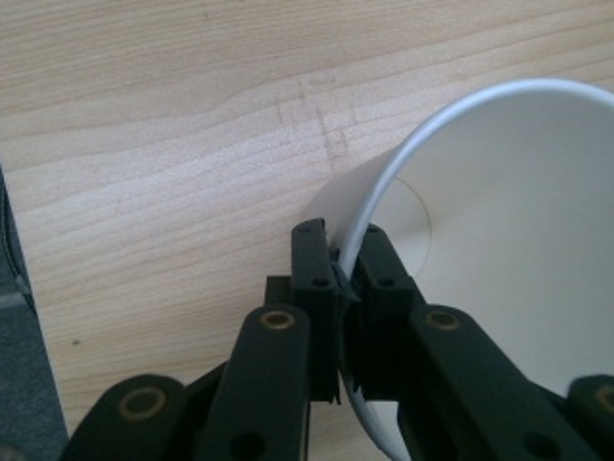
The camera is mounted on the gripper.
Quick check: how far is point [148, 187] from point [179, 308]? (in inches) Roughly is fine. ~2 in
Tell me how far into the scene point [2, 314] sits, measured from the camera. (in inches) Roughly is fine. ~32 in
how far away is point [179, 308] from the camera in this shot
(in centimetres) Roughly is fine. ~19 cm
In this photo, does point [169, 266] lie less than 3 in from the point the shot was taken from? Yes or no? no
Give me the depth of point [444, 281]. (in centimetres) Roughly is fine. ~20 cm
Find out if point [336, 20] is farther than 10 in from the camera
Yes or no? no
